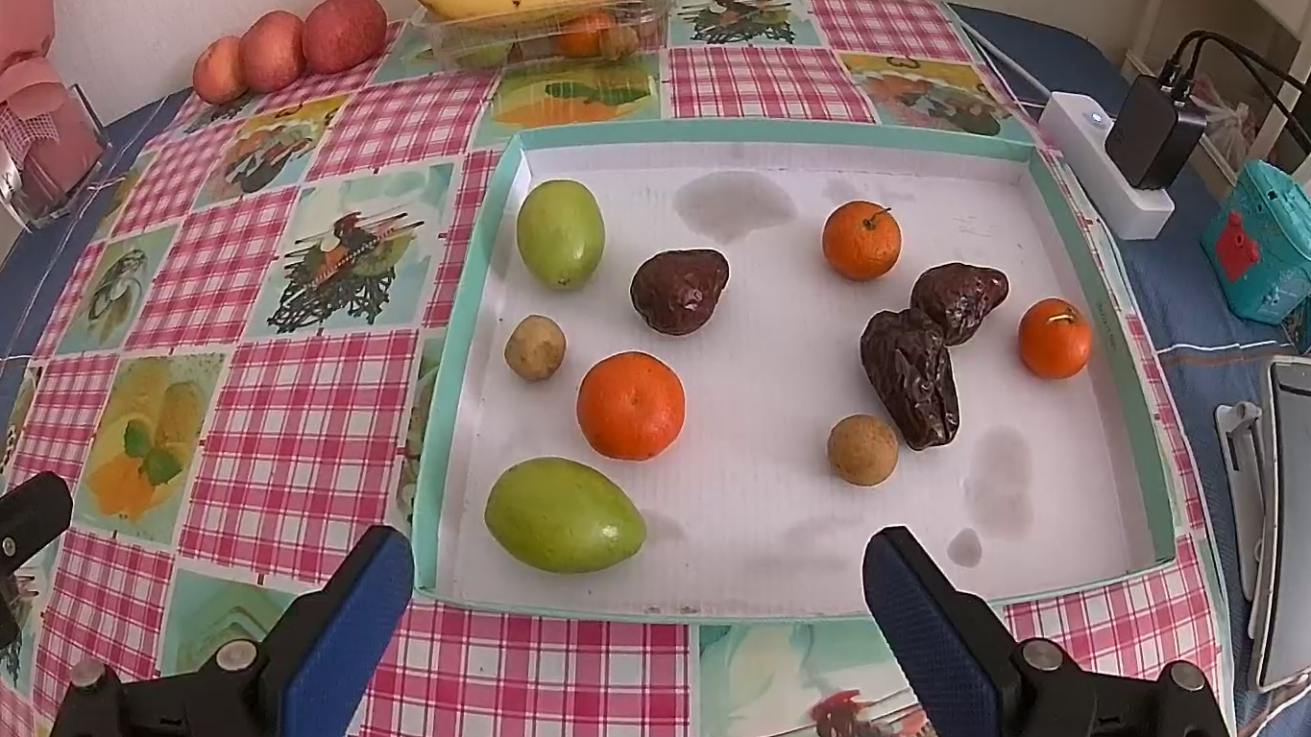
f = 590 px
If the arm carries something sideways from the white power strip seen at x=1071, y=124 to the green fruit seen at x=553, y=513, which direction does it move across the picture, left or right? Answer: left
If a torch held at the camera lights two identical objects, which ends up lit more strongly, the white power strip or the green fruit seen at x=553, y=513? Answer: the green fruit
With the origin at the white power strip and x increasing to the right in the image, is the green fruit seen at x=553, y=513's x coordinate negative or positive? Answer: negative
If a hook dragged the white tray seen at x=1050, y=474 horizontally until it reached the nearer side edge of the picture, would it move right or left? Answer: right
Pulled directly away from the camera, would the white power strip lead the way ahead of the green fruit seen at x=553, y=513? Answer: yes
